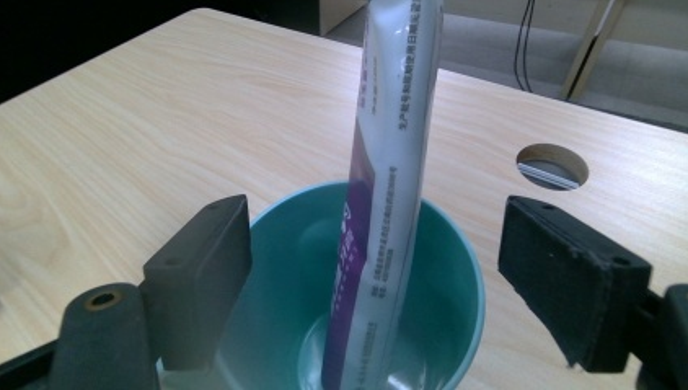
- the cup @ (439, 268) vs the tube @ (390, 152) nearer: The tube
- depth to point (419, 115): 94 mm
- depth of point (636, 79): 1361 mm
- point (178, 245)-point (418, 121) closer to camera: Point (178, 245)
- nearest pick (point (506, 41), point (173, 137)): Point (173, 137)
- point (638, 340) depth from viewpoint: 64 mm
